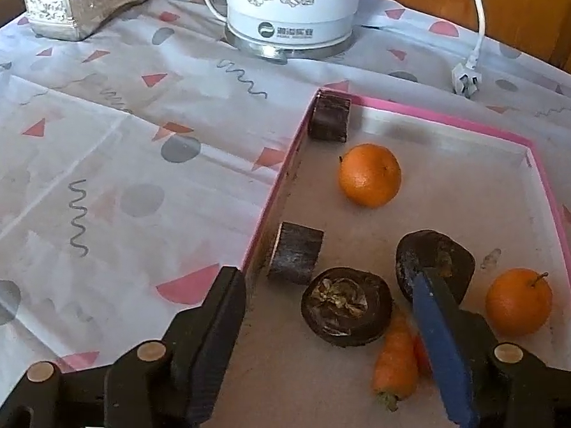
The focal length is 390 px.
Quick one: in the image, is the dark brown round fruit at [347, 304] down or up from the carrot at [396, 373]?
up
For horizontal centring in the photo, must the carrot travel left or right?
left
I need to know whether the dark brown round fruit at [347, 304] is too wide for fingers that open to 3 inches. Is it? Return a boolean.
false
